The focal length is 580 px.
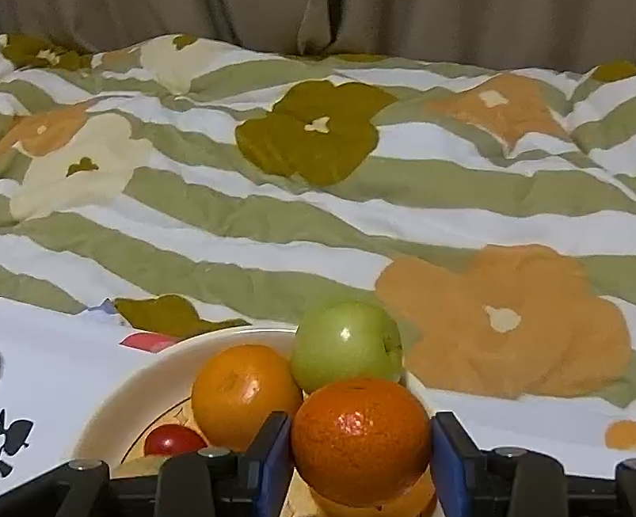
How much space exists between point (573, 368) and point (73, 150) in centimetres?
86.6

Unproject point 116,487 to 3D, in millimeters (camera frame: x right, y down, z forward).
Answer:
(-37, 40, 96)

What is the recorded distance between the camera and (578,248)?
2.169 ft

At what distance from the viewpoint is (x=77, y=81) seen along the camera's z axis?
4.202 feet

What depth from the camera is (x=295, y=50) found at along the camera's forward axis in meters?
1.199

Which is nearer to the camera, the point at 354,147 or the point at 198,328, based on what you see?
the point at 198,328

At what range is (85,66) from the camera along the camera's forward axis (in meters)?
1.415

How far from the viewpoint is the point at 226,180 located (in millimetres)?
876

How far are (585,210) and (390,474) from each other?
665 mm

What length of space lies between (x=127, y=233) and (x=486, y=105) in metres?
0.622

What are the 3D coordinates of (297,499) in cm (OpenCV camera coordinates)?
(-1.1, 12.0, 27.8)

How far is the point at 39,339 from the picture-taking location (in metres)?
0.393

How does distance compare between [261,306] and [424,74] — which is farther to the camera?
[424,74]

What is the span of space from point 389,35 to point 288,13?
9.24 inches

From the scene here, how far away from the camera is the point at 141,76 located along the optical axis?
1.267 metres

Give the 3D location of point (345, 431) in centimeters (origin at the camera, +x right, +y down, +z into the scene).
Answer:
(0.6, 3.7, 12.2)

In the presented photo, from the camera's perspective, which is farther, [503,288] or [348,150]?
[348,150]

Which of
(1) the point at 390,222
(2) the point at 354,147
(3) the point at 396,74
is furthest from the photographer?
(3) the point at 396,74

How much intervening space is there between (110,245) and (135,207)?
0.234 ft

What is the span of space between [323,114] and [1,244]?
0.554 metres

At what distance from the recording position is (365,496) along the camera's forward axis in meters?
0.121

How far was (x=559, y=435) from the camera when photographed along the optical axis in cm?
31.2

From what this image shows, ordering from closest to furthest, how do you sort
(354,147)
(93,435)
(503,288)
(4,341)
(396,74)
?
(93,435) < (4,341) < (503,288) < (354,147) < (396,74)
